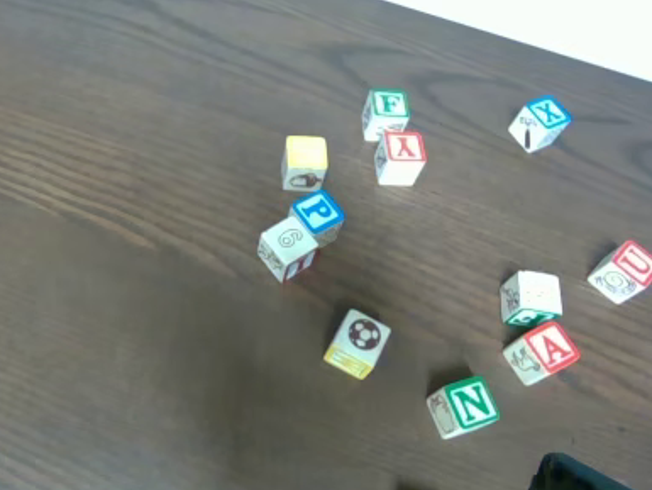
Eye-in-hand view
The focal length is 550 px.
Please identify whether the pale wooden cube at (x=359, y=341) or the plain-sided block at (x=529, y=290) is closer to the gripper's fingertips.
the pale wooden cube
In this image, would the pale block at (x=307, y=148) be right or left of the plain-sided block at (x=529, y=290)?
left
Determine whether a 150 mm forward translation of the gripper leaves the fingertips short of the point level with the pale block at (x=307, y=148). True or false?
true
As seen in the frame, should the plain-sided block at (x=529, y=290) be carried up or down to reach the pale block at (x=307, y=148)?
up
